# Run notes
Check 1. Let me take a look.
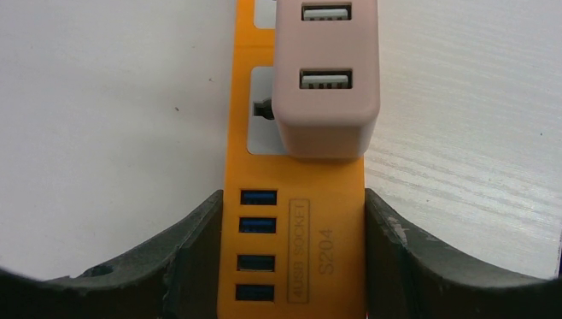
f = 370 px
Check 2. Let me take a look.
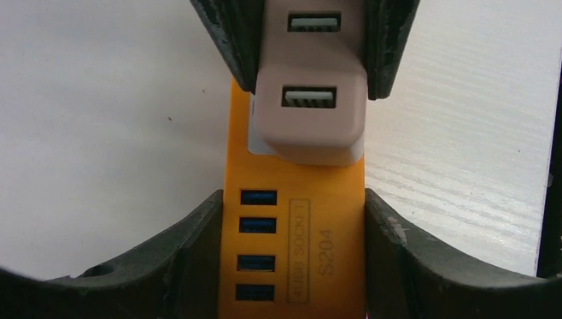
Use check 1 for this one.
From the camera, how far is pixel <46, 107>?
Approximately 18.4 centimetres.
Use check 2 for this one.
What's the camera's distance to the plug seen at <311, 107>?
Approximately 8.5 centimetres.
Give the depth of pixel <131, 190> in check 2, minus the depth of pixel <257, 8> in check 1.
2.6 centimetres.
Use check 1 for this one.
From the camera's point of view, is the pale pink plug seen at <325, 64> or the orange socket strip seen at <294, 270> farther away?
The orange socket strip.
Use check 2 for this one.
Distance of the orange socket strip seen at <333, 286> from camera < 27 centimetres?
Yes.
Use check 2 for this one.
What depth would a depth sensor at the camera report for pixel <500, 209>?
Approximately 15.4 centimetres.
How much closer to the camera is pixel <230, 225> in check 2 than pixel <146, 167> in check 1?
4.4 centimetres.
